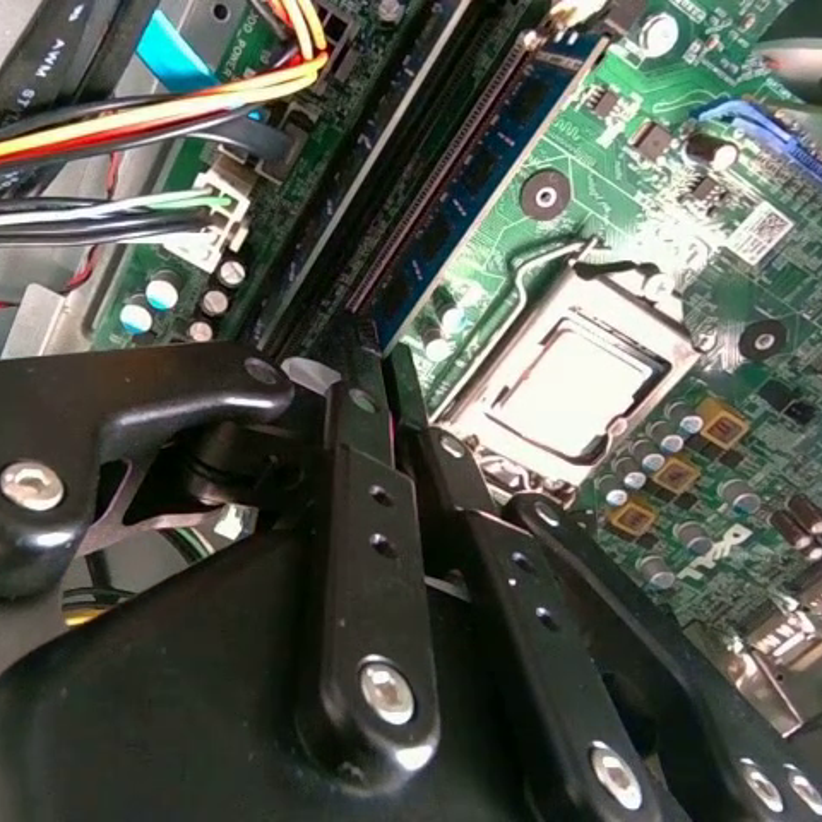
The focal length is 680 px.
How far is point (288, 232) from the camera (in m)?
0.16
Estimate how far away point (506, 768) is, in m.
0.07
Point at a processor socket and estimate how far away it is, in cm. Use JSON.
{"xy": [596, 358], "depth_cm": 17.6}
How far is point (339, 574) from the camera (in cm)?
7.9
